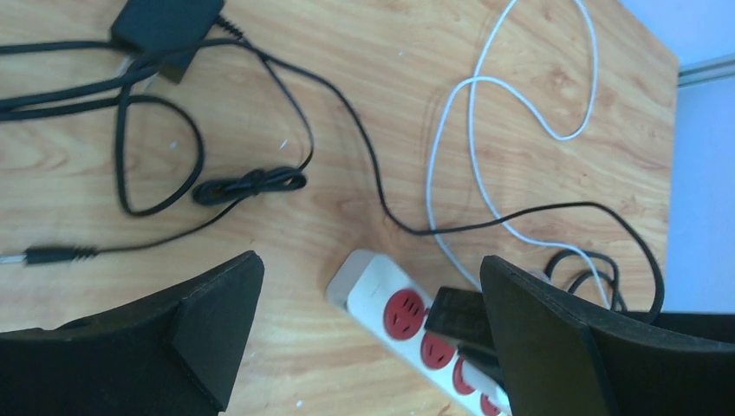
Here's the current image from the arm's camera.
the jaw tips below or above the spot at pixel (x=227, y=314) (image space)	Above
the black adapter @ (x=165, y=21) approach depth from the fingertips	10.3 centimeters
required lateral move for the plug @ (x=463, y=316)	Right
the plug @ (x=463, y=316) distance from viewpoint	21.0 centimeters
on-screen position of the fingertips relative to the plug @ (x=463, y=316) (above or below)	Above
